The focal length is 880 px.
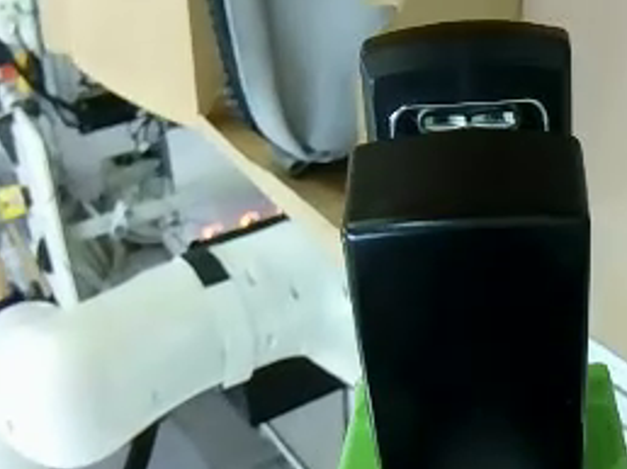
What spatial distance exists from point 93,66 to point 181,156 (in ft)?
5.71

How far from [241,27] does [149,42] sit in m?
0.13

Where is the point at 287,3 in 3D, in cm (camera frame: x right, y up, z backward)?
(-1.4, 11.4, -43.0)

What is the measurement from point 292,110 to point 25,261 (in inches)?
96.69

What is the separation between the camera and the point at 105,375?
2.060 feet

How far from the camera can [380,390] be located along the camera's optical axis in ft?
0.35

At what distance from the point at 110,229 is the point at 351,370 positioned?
1.66 metres

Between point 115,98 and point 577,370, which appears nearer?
point 577,370

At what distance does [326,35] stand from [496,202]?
1.158 feet

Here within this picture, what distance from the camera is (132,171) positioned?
2.40 metres

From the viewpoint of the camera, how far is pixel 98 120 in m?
2.17

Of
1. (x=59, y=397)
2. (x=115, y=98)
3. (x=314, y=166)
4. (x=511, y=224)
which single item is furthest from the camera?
(x=115, y=98)

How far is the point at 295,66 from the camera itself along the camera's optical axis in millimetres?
442

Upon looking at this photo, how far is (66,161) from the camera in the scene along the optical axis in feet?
7.45

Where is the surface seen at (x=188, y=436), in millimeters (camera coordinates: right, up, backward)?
(-557, -876, -3785)

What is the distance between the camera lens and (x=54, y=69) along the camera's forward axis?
6.510ft

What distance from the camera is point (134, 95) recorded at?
58.1 cm

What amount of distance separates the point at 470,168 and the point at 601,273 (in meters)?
0.31

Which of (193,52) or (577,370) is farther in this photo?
(193,52)

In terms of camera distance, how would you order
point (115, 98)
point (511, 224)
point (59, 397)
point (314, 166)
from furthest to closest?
point (115, 98)
point (59, 397)
point (314, 166)
point (511, 224)

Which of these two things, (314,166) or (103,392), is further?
(103,392)

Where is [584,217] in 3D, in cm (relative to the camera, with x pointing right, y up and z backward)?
(3.0, 0.2, -9.4)

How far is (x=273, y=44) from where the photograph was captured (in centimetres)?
43.9
